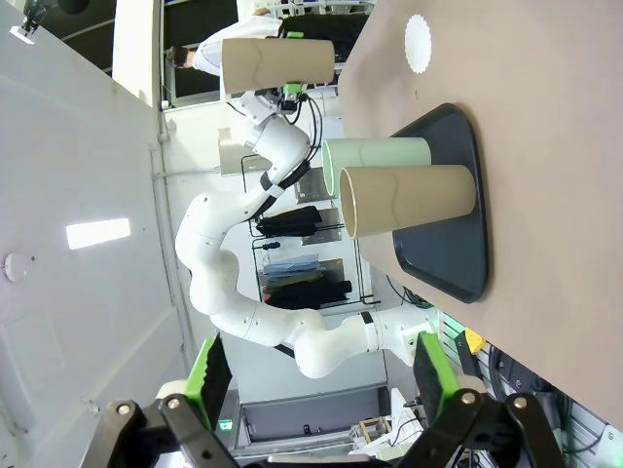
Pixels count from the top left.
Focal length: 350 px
**Question:** How far away from the viewer does the spot at (x=542, y=112) sit?
**Answer:** Roughly 0.26 metres.

**Question:** Please tell me the depth of the spot at (x=119, y=28) as seen from the camera.
**Answer:** Looks like 3.66 metres.

**Question:** So how far away from us is the spot at (x=594, y=330) in this picture?
**Answer:** Close to 0.23 metres.

**Question:** Which object has the greater depth, the spot at (x=76, y=236) or the spot at (x=179, y=164)?
**Answer:** The spot at (x=179, y=164), by depth.

**Question:** Range to the spot at (x=46, y=203)?
**Answer:** 1.92 metres or so.

